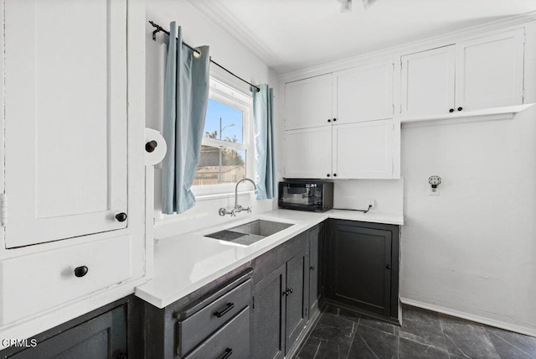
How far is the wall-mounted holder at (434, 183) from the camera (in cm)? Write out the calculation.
Opposite edges: (434, 175), (434, 195)
Physical size ≈ 20.3 cm
Apparent size = 195 - 175 = 20 px
Focal length ≈ 240 px
Distance from the camera = focal length × physical size / apparent size = 240 × 20.3 / 20 = 243.6 cm
